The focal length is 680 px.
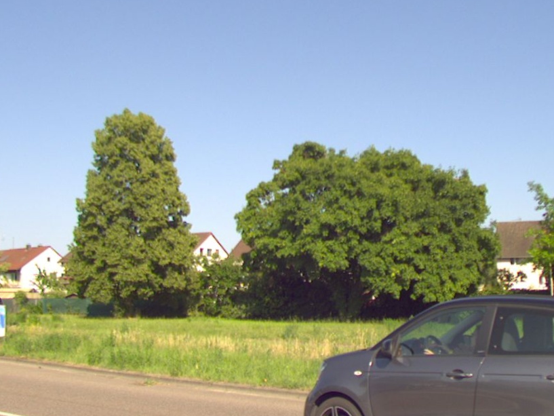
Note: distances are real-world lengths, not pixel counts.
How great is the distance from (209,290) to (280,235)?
16.6m

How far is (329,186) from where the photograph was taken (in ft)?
121

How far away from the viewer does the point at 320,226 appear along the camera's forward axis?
35.6 metres

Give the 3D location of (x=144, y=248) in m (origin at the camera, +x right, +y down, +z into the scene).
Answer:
(-9.27, 2.80, 47.47)

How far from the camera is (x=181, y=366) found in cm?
1317

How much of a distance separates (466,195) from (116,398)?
97.8 feet

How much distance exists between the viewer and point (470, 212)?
36912 millimetres

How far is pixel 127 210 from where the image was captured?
158 feet

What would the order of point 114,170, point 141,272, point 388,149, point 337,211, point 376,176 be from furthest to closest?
point 114,170 → point 141,272 → point 388,149 → point 376,176 → point 337,211

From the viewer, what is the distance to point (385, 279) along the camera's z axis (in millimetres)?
40080

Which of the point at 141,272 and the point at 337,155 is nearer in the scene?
the point at 337,155

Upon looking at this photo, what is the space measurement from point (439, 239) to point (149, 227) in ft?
66.0

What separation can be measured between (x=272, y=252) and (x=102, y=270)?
48.9ft

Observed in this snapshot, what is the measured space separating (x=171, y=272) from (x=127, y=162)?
27.1ft

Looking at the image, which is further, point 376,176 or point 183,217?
point 183,217

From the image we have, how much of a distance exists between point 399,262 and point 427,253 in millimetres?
5812

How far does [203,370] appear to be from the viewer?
12.4m

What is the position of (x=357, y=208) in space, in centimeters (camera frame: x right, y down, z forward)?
(418, 7, 3523)

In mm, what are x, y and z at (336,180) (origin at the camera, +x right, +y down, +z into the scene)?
(3153, -1416, 36237)

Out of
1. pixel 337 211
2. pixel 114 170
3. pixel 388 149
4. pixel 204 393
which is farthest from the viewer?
pixel 114 170

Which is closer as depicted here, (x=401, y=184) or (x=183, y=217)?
(x=401, y=184)

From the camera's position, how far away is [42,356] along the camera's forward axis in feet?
52.7

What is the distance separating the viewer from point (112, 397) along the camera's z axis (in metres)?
10.7
